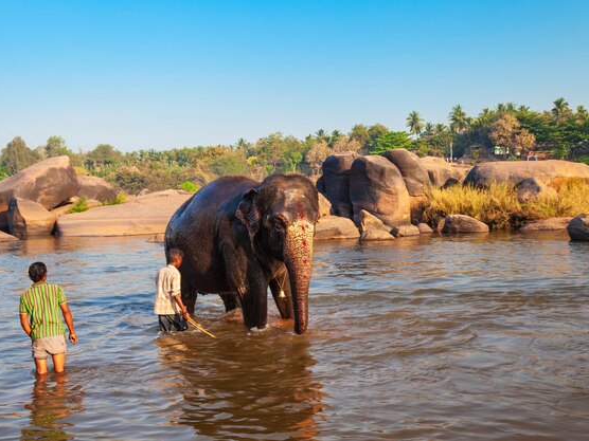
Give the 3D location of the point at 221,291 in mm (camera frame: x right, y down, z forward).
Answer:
(-877, 858, 7717)

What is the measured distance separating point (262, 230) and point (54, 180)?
25.2 m

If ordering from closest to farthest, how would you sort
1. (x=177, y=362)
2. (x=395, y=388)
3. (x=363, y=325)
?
(x=395, y=388) < (x=177, y=362) < (x=363, y=325)

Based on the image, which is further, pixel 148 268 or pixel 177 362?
pixel 148 268

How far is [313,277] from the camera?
1263 cm

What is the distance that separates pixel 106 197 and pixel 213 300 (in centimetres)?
2515

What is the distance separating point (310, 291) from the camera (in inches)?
437

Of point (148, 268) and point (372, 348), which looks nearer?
point (372, 348)

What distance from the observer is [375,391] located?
17.5ft

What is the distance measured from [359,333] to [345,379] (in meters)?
1.93

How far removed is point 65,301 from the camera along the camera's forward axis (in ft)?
19.9

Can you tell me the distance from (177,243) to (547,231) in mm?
15190

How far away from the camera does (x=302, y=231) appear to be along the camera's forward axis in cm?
604

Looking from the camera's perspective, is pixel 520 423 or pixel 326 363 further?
pixel 326 363

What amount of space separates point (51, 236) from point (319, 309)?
1946 centimetres

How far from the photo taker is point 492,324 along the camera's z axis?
7.75 meters

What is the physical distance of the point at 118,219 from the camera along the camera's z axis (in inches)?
1017

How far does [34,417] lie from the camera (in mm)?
4938

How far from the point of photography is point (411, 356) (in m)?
6.45

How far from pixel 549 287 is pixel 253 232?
5912mm

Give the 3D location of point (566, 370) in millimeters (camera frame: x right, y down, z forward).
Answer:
(2439, 1350, 5734)

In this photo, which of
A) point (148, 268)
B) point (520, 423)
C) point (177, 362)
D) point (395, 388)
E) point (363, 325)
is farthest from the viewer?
point (148, 268)

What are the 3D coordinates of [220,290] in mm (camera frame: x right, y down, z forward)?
(-887, 842, 7690)
